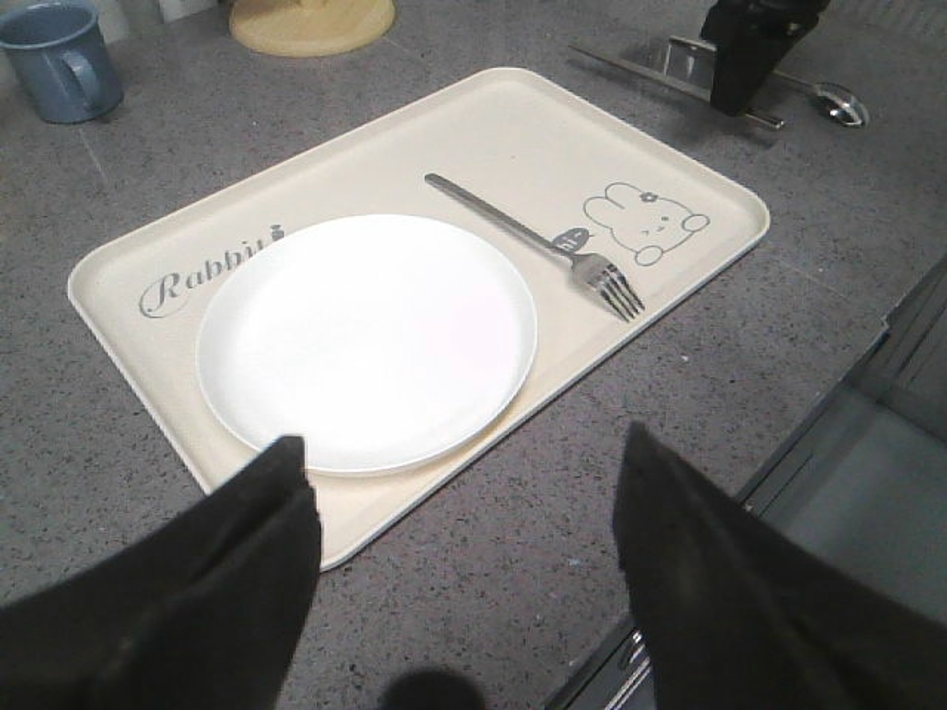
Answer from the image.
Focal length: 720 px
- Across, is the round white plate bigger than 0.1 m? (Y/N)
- Y
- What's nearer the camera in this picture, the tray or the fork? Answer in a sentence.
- Of the two, the tray and the fork, the one nearest the camera is the fork.
